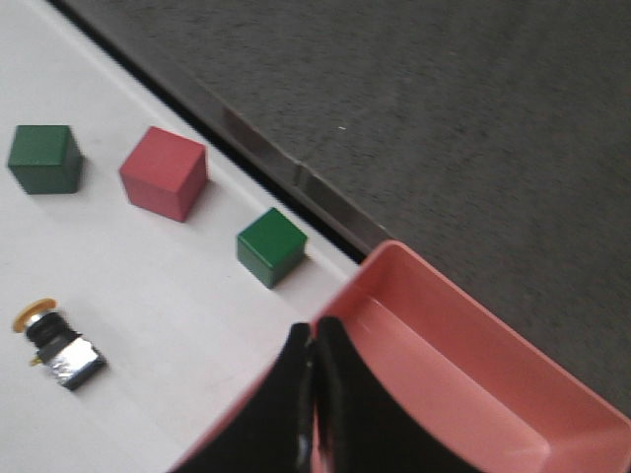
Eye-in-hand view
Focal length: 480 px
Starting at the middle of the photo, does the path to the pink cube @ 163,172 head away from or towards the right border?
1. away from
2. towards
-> 1
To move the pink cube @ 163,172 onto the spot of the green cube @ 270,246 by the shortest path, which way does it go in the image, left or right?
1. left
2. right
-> 2
